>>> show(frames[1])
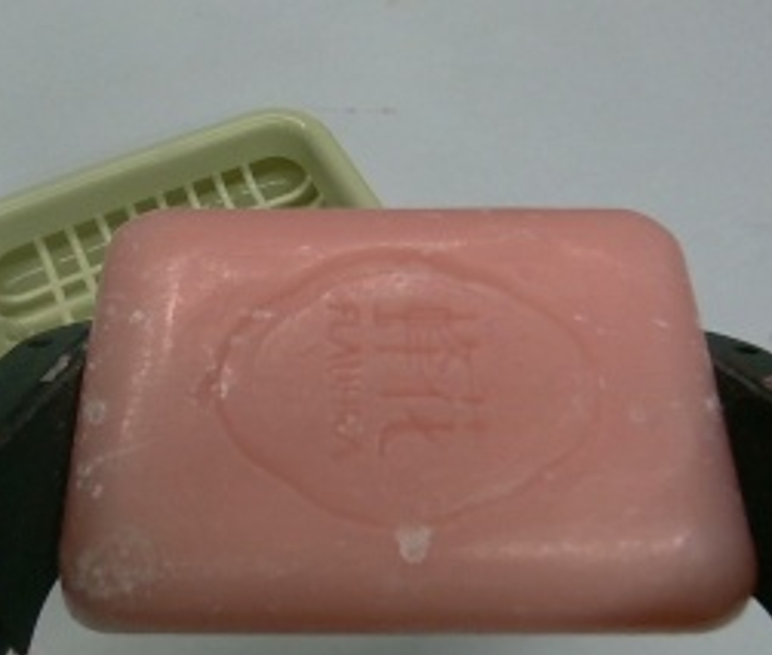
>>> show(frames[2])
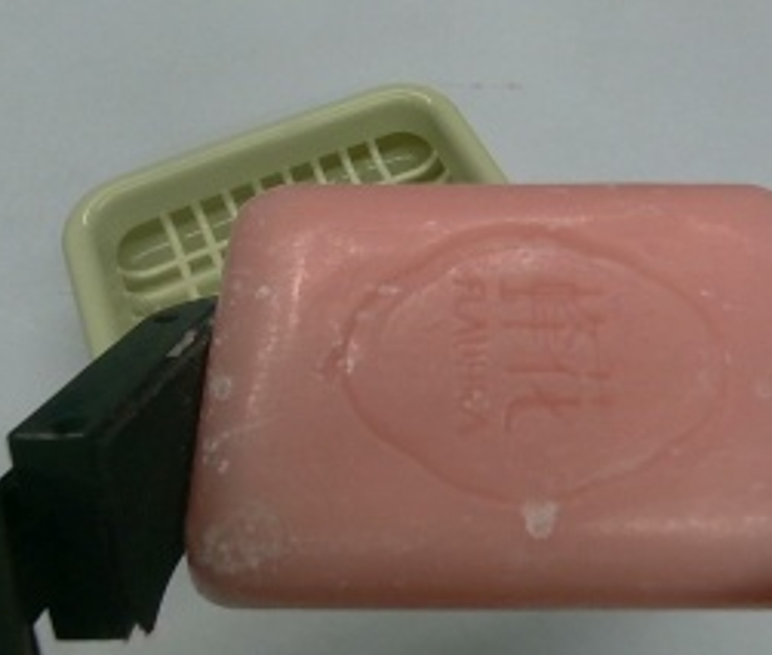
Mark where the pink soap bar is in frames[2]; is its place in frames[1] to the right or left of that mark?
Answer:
Left
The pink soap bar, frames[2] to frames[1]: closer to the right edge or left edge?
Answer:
Left edge
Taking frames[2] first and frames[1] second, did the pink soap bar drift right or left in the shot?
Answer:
Left
